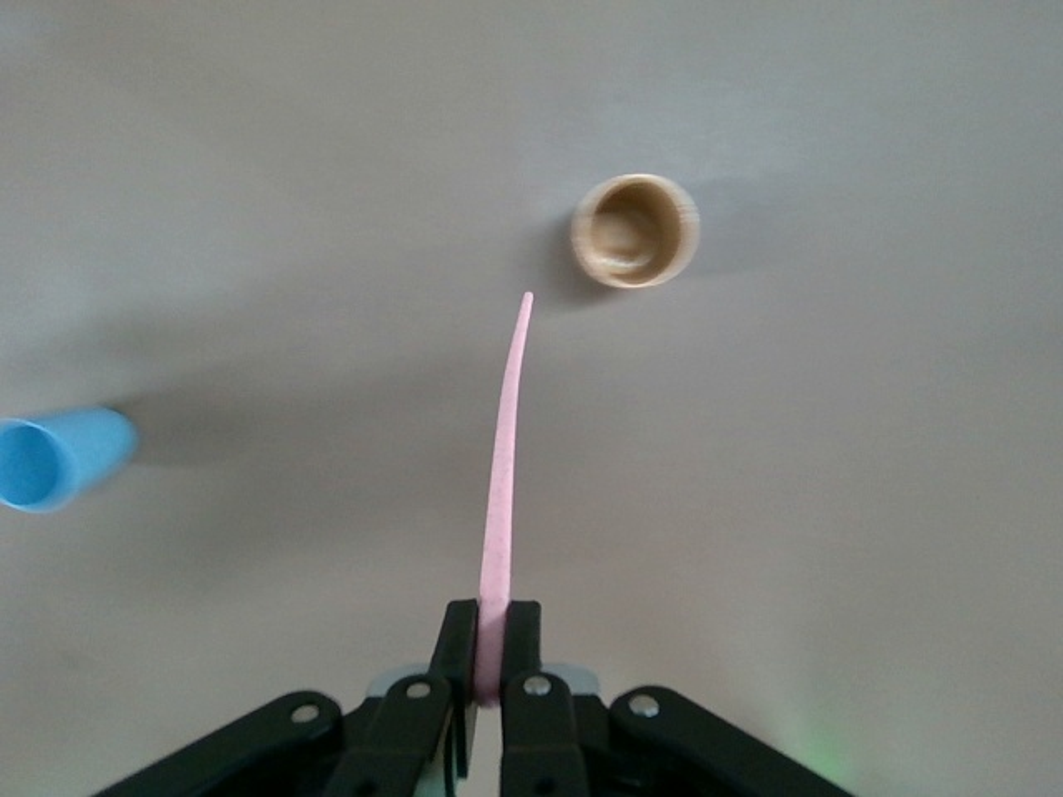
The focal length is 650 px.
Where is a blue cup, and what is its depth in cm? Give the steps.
Pixel: (39, 480)
Endpoints: (61, 413), (73, 497)
Apparent size = sqrt((73 - 61)^2 + (497 - 413)^2) = 85 px
Real size: about 7.3 cm
Distance from the camera = focal length * real size / apparent size = 650 * 7.3 / 85 = 55.8 cm
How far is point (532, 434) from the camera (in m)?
0.621
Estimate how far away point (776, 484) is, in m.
0.628
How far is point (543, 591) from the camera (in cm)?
65.9
